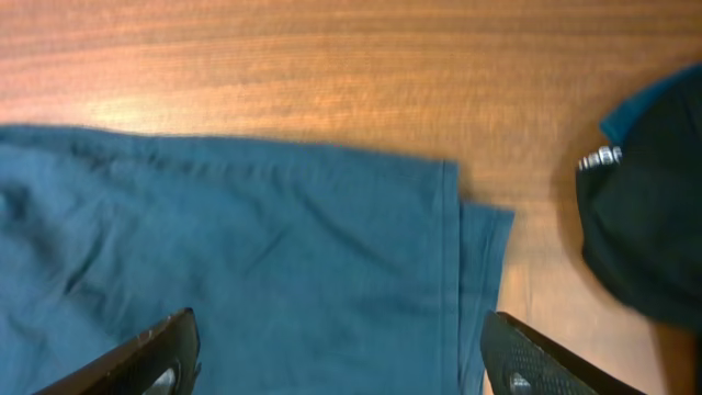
| the blue garment at (323, 250) lateral side | Left. |
| the blue garment at (323, 250) depth | 10.2 inches. |
